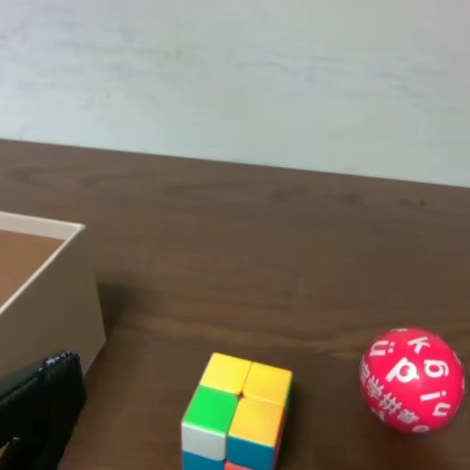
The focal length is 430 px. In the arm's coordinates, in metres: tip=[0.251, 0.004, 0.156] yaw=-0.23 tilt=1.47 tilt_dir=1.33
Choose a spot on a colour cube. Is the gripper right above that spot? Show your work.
Colour cube: at (235, 415)
Spot straight below the gripper: below the picture
Error right in the picture: about -0.015 m
Error up in the picture: about 0.074 m
Picture right, in the arm's axes = (cos(yaw), sin(yaw)) = (cos(-0.23), sin(-0.23)) = (0.974, -0.228)
Picture up, in the arm's axes = (-sin(yaw), cos(yaw)) = (0.228, 0.974)
Move = error right * picture right + error up * picture up = -0.015 * (0.974, -0.228) + 0.074 * (0.228, 0.974) = (0.002, 0.075) m
Goal = tip + move = (0.251, 0.004) + (0.002, 0.075) = (0.253, 0.079) m
Length of the move = sqrt(0.002^2 + 0.075^2) = 0.075 m
Lined up (within 0.02 m)? 0.075 >= 0.02, so no
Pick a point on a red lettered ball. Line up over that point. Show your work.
Red lettered ball: at (413, 380)
Spot straight below the gripper: below the picture
Error right in the picture: about 0.083 m
Error up in the picture: about 0.102 m
Picture right, in the arm's axes = (cos(yaw), sin(yaw)) = (cos(-0.23), sin(-0.23)) = (0.974, -0.228)
Picture up, in the arm's axes = (-sin(yaw), cos(yaw)) = (0.228, 0.974)
Move = error right * picture right + error up * picture up = 0.083 * (0.974, -0.228) + 0.102 * (0.228, 0.974) = (0.104, 0.080) m
Goal = tip + move = (0.251, 0.004) + (0.104, 0.080) = (0.355, 0.084) m
Length of the move = sqrt(0.104^2 + 0.080^2) = 0.131 m
Lined up to begin with (within 0.02 m)? 0.131 >= 0.02, so no
